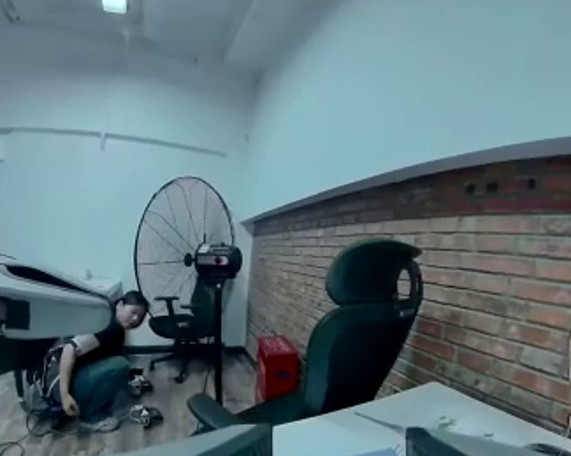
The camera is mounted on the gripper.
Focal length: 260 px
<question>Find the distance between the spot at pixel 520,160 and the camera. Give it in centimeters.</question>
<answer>58 cm</answer>
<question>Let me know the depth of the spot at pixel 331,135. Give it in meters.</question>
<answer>1.32 m</answer>
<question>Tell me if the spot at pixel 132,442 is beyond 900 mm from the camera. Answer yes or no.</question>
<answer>yes</answer>
